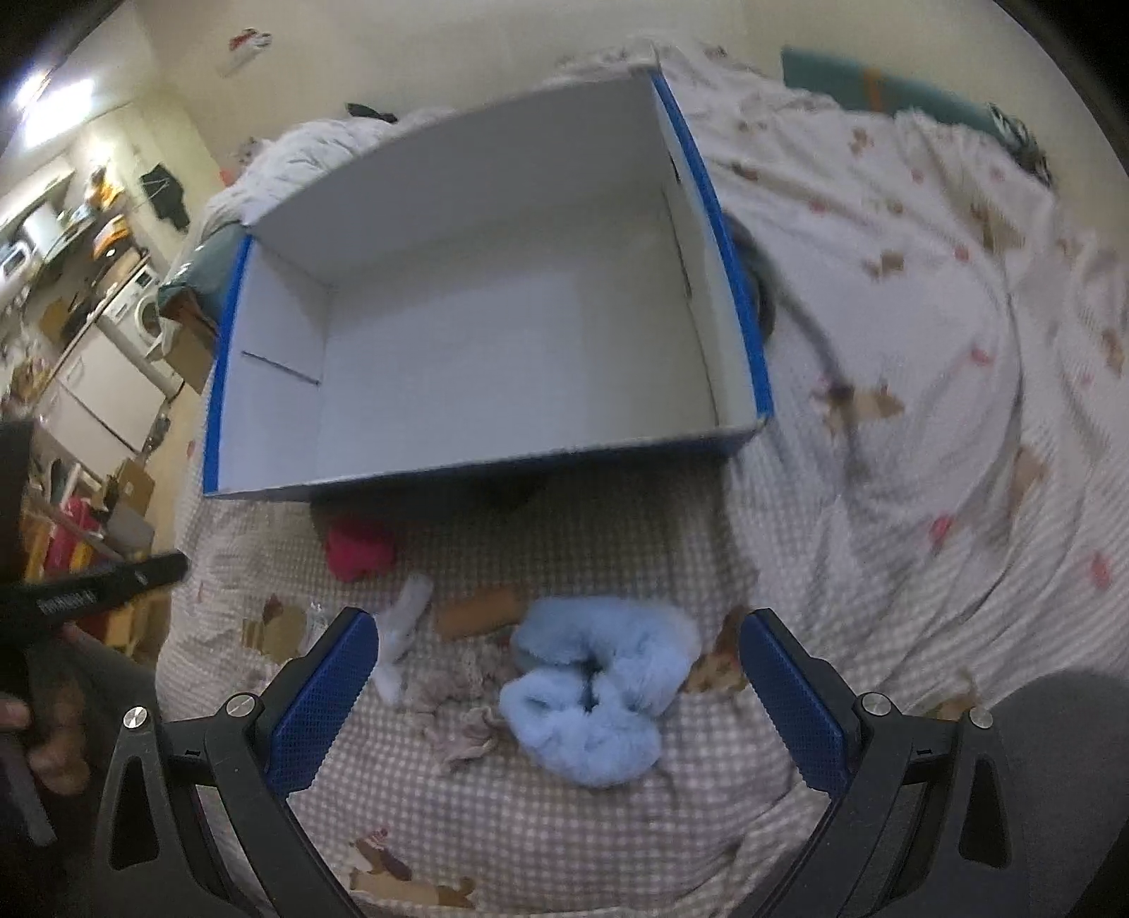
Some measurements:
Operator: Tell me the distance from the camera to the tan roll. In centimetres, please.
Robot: 24.0 centimetres
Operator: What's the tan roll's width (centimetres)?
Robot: 2.5 centimetres
